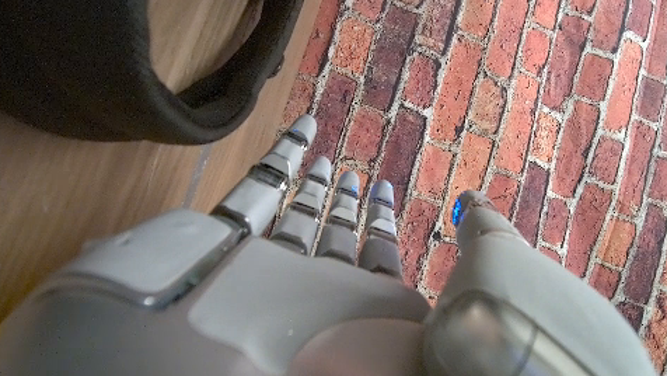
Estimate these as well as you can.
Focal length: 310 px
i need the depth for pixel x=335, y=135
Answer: around 56.1 centimeters
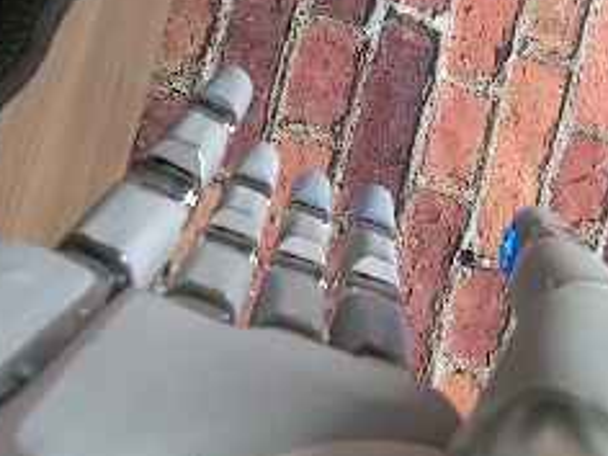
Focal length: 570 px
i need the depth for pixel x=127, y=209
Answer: around 11.1 centimeters
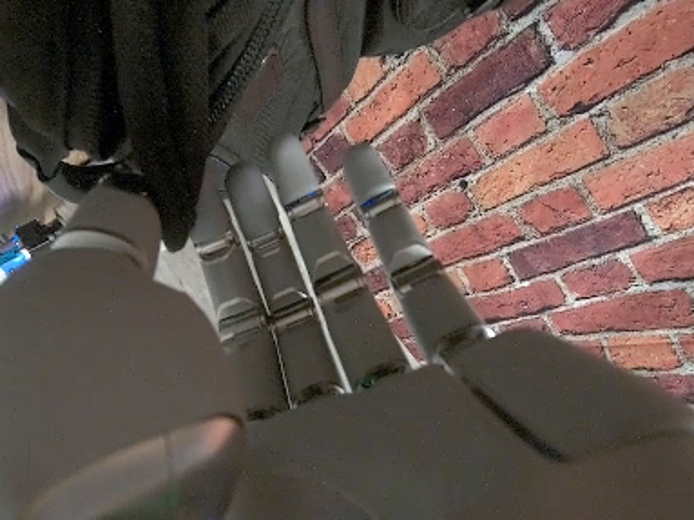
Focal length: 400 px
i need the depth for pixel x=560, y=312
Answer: around 82.0 centimeters
